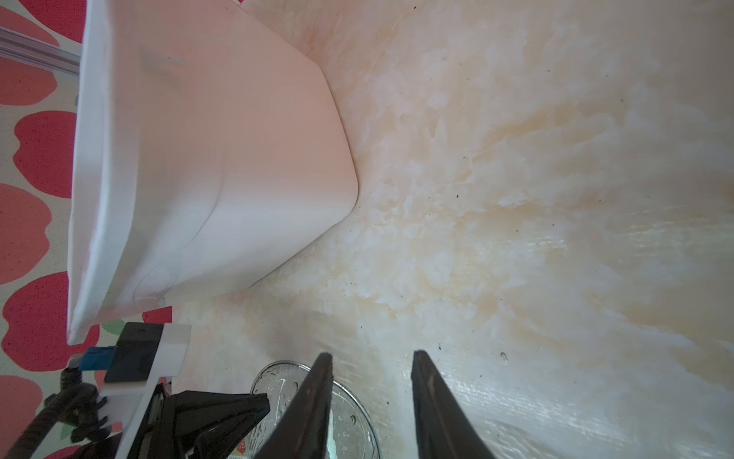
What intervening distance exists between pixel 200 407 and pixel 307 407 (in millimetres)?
208

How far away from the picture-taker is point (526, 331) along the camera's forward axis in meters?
0.16

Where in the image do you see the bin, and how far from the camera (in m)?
[218,158], 0.148 m

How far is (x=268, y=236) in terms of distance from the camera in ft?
0.72

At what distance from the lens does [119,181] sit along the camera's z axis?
0.11 meters

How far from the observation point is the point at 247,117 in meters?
0.17

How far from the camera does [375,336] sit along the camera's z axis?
23.5 centimetres

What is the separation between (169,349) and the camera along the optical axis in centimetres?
19.1

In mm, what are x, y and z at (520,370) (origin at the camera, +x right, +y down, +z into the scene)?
(97, 87, 163)

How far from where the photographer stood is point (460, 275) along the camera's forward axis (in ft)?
0.62

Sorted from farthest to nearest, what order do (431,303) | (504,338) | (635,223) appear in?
(431,303), (504,338), (635,223)

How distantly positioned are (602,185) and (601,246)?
0.03 metres

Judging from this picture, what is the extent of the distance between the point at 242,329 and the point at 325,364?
0.37 meters

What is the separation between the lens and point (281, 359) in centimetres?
32.5

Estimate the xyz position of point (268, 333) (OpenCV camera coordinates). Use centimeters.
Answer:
(-13.3, 13.8, 34.6)

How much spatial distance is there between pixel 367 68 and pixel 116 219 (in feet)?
0.75

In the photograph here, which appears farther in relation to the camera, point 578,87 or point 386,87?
point 386,87

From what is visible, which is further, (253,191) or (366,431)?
(366,431)
